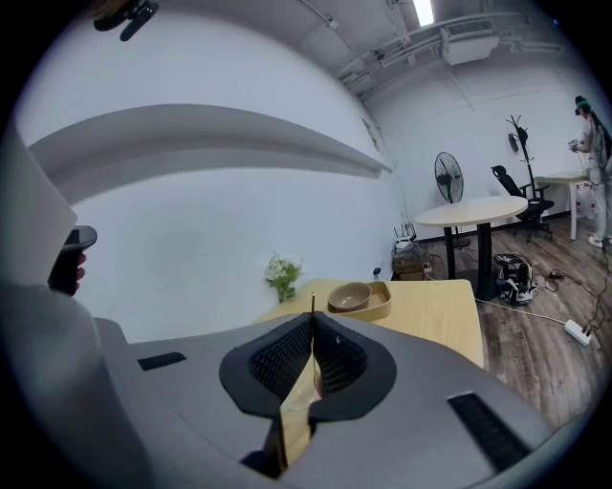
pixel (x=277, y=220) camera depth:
619mm.
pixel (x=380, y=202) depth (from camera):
1696mm.
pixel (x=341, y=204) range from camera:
1023mm.
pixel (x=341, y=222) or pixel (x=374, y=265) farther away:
Pixel (x=374, y=265).
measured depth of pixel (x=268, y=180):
610mm.
